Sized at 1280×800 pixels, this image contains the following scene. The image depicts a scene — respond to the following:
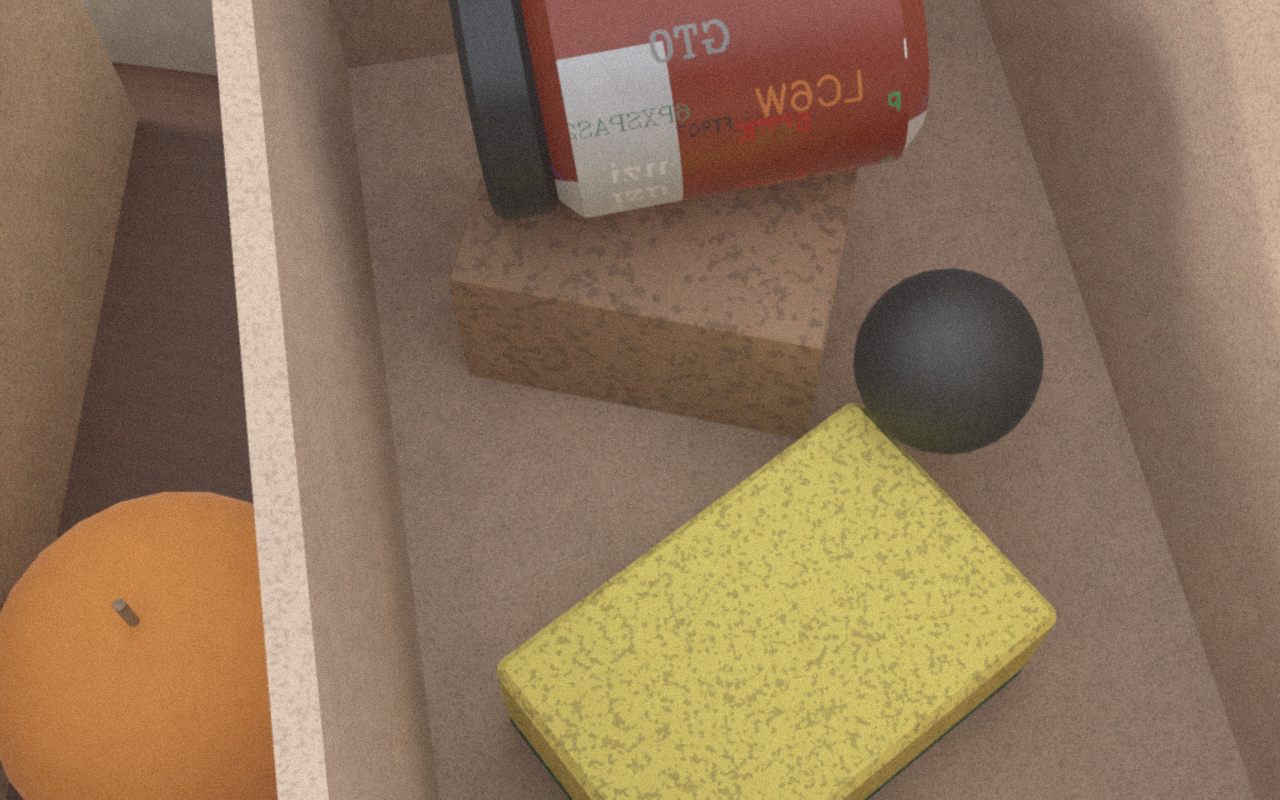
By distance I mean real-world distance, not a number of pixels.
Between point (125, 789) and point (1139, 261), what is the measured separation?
25.9 centimetres

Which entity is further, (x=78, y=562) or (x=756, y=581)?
(x=756, y=581)

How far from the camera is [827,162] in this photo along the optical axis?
1.185ft

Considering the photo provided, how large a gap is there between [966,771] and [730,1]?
0.185m

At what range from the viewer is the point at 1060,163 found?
0.438m

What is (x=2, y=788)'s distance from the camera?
382mm

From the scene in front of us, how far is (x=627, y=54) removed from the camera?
0.337 m

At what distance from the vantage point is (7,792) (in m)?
0.385

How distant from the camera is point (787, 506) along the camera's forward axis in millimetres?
369

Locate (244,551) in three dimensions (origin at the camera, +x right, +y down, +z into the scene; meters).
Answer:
(-0.082, 0.032, 0.339)

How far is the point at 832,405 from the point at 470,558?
0.102 meters

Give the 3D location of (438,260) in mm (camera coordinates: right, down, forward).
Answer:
(-55, -38, 445)

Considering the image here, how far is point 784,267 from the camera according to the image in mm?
384

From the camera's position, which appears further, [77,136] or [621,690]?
[77,136]

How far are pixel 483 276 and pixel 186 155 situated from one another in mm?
129

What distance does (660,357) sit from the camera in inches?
15.60

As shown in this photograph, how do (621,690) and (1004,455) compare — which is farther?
(1004,455)
